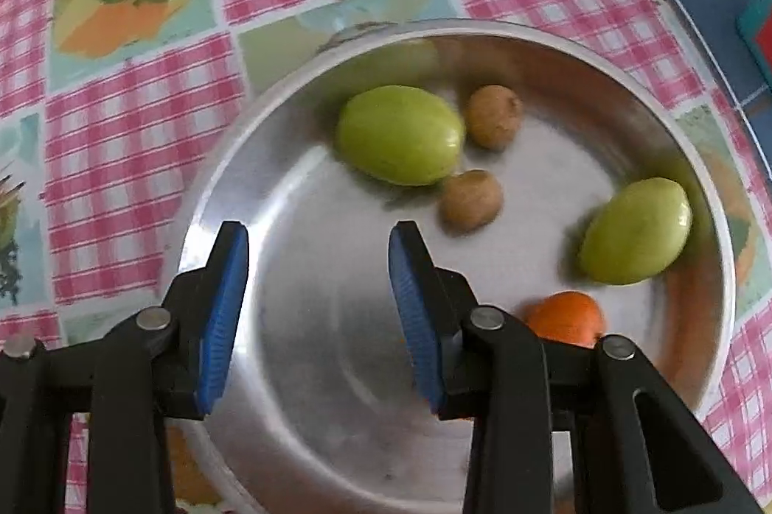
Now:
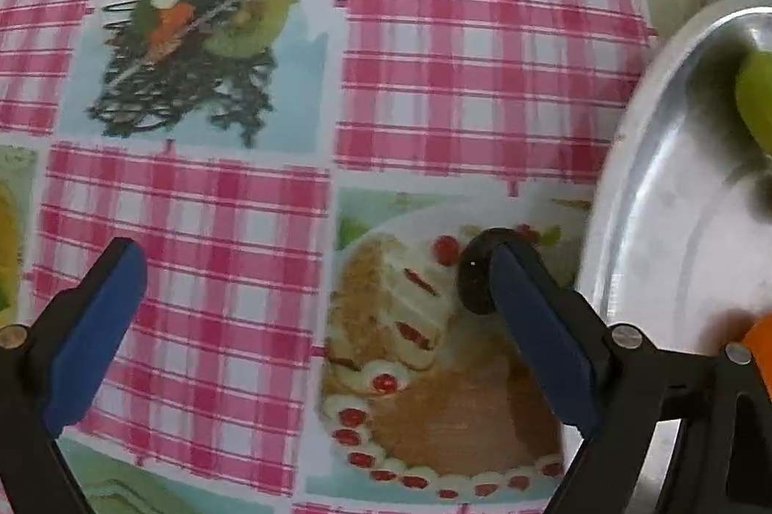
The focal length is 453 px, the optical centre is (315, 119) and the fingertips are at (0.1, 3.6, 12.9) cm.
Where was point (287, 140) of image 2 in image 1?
[32, 295]
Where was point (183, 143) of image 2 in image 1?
out of view
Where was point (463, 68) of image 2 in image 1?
[113, 218]
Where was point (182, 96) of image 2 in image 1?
out of view
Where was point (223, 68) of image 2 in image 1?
out of view
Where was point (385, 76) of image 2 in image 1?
[71, 239]
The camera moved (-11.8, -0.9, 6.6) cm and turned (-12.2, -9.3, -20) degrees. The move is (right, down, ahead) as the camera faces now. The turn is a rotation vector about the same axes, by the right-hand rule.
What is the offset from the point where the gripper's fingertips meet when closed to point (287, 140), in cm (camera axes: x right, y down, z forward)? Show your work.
Same point in image 1: (32, 295)
Lens distortion: too large to triangulate
Estimated depth ≈ 15.3 cm
Right of the camera = (x − centre x) × depth ÷ focal length = (287 − 315) × 15.3 ÷ 453 = -0.9 cm
Down from the camera = (y − centre y) × depth ÷ focal length = (140 − 119) × 15.3 ÷ 453 = 0.7 cm
Offset = (right, down, depth) − fingertips = (-0.9, 0.7, 15.3) − (0.1, 3.6, 12.9) = (-1.0, -2.9, 2.4) cm
Between the fingers? no
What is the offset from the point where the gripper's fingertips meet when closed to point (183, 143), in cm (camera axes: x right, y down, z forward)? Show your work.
Same point in image 1: out of view, so can't triangulate
Estimated depth ≈ 15.9 cm
Right of the camera ≈ -4.8 cm
Down from the camera ≈ 0.9 cm
Offset = (right, down, depth) − fingertips = (-4.8, 0.9, 15.9) − (0.1, 3.6, 12.9) = (-4.9, -2.7, 3.0) cm
Between the fingers? no
